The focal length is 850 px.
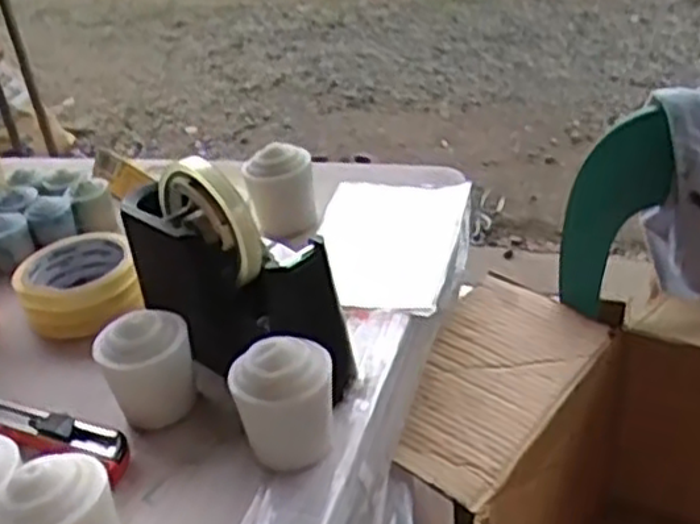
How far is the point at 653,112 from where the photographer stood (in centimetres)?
75.3

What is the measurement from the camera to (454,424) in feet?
2.148

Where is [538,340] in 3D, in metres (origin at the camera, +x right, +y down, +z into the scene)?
(0.162, 0.067, 0.729)

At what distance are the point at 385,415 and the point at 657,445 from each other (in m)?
0.316

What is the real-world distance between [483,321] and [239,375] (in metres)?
0.332

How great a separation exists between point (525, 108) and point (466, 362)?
221.1 cm

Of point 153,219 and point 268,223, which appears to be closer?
point 153,219

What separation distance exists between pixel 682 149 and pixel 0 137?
2.033 metres

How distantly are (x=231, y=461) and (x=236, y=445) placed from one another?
1.0cm

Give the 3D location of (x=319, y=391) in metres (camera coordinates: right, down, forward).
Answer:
(-0.017, 0.071, 0.468)

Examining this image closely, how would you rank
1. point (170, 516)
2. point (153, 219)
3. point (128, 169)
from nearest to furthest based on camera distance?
point (170, 516), point (153, 219), point (128, 169)

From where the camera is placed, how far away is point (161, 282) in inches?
22.41

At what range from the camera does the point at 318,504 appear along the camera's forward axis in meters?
0.468

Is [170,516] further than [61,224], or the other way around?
[61,224]

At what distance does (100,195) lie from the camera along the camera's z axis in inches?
30.20

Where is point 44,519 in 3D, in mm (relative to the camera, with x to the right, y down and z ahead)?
(-141, 119, 399)

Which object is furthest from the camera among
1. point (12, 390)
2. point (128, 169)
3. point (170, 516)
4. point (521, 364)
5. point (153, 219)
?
point (128, 169)

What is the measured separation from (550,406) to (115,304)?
34.5cm

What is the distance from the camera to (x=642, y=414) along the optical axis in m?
0.738

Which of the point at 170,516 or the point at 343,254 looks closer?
the point at 170,516

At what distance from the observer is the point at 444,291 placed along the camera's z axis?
2.131 feet

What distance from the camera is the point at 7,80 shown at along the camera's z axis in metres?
2.453

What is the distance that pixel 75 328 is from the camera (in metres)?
0.657
